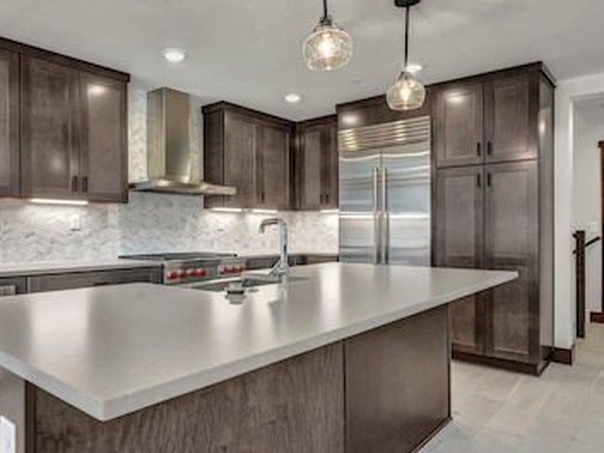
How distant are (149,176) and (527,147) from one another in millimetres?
3163

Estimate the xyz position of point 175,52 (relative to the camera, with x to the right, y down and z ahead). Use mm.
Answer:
(-920, -1241, 3326)

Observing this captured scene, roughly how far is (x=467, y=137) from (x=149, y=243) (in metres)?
2.97

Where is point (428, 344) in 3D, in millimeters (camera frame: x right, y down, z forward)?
(678, 657, 2692)

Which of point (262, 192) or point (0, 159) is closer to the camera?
point (0, 159)

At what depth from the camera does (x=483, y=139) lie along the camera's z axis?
417 cm

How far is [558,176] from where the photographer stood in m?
4.36

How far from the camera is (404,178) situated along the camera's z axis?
14.8ft

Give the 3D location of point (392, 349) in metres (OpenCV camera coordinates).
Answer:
(0.41, 0.58, 2.27)

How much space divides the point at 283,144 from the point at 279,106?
2.09 feet

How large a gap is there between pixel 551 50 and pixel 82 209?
375 cm

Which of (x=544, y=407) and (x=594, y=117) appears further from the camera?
(x=594, y=117)

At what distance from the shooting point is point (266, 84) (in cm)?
423

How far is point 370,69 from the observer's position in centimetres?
394

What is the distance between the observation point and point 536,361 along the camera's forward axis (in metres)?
3.89

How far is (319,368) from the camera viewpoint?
1.71 meters

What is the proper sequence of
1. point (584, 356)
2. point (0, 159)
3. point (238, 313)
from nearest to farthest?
point (238, 313) < point (0, 159) < point (584, 356)

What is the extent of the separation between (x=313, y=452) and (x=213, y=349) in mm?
929

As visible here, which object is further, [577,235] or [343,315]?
[577,235]

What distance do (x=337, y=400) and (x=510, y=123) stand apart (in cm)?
307

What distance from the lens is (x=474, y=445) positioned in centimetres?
263

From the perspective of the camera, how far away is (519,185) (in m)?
4.02

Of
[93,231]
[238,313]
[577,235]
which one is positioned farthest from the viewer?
[577,235]
